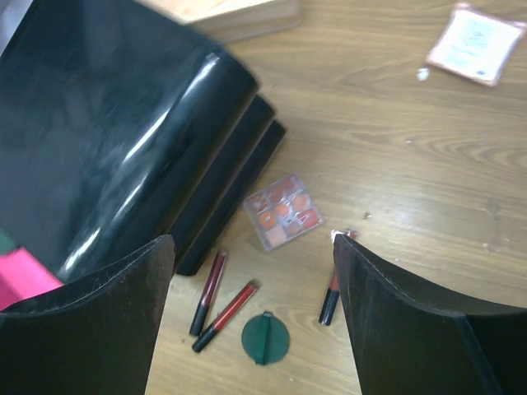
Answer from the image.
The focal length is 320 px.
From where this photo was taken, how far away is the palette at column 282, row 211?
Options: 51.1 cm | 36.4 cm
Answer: 36.4 cm
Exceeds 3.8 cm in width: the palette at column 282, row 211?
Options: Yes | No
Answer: Yes
